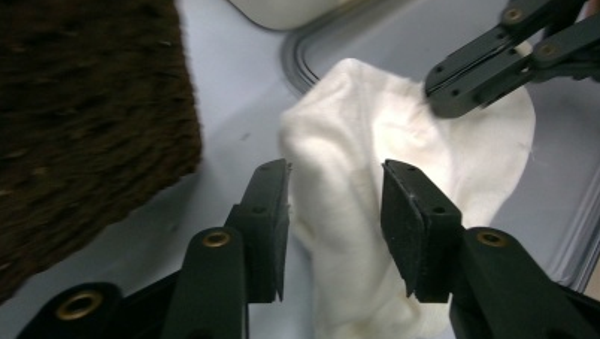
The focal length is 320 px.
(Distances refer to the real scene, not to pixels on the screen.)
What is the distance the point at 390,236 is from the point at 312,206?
3.0cm

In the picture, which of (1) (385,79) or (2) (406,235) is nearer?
(2) (406,235)

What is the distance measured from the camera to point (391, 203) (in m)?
0.091

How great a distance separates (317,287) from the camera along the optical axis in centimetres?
11.4

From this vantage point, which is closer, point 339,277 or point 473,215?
point 339,277

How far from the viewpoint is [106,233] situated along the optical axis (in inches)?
5.08

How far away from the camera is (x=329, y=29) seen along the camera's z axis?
20.3 centimetres

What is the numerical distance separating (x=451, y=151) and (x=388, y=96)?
39 millimetres

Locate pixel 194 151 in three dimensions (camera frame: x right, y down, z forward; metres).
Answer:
(-0.043, -0.007, 0.134)

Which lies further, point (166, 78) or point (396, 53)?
point (396, 53)

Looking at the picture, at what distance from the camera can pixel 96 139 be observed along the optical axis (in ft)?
0.293

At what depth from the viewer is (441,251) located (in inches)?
2.80

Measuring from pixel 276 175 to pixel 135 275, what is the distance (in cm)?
7.7

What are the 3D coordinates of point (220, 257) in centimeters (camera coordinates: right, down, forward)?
(-1.5, 1.7, 6.2)

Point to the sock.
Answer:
(339, 136)

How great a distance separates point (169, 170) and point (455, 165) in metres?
0.126

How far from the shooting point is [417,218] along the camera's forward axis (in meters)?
0.074

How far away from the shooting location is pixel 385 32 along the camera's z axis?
0.215 metres
